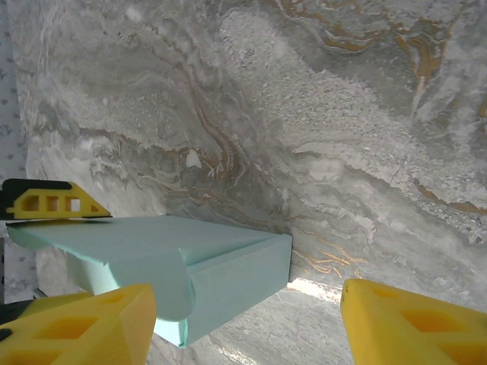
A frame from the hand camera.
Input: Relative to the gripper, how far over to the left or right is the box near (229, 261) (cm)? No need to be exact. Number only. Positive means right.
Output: -1
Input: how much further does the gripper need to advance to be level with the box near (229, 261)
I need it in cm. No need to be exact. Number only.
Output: 6
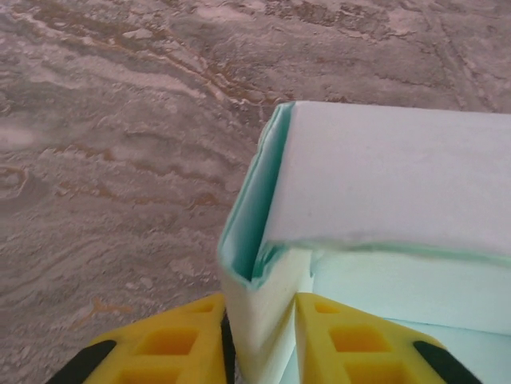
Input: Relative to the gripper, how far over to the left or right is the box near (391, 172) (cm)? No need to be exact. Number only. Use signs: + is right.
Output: 3
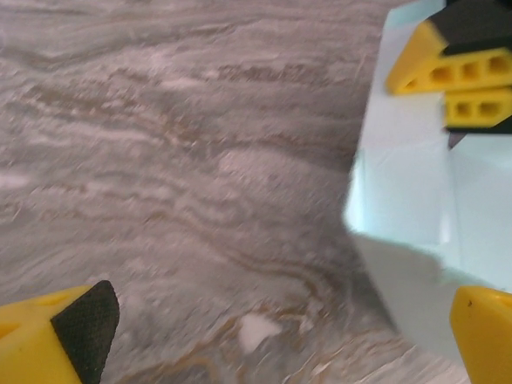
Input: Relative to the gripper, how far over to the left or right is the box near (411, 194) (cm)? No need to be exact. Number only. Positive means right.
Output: 6
